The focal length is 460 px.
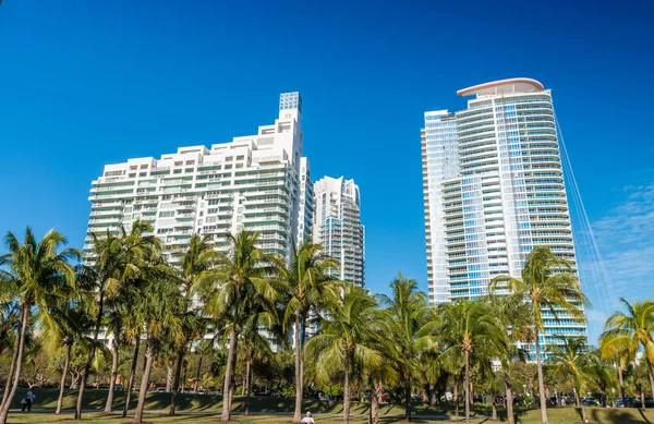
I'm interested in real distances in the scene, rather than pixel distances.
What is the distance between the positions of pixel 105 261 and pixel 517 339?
106 ft

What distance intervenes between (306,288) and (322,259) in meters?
3.54

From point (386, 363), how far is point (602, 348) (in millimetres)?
17957

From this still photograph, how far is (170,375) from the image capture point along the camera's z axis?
6838 cm

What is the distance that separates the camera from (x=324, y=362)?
2505 cm

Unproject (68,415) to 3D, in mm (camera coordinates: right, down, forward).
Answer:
(-18515, 14578, 33062)

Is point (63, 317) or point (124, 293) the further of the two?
point (124, 293)

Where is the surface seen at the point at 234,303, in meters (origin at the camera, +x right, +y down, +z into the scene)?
(-6.86, 6.82, 34.44)

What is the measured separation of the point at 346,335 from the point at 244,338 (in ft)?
52.1

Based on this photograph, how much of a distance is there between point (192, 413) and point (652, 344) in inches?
1425

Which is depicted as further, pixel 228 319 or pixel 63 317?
pixel 228 319

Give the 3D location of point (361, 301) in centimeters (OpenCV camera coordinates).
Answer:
(204, 531, 2744)

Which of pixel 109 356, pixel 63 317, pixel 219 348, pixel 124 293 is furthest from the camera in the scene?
pixel 219 348

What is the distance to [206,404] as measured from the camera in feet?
149

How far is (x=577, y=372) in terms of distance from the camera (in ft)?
138

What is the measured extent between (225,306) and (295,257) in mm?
6957

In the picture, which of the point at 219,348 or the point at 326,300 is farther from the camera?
the point at 219,348

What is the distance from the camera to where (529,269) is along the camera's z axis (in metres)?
35.8

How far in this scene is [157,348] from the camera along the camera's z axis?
31938mm

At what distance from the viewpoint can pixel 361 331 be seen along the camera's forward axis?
86.3ft

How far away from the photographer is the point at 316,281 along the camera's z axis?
35.8 metres

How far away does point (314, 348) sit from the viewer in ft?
86.6

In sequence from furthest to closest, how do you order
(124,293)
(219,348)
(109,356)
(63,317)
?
(219,348)
(109,356)
(124,293)
(63,317)
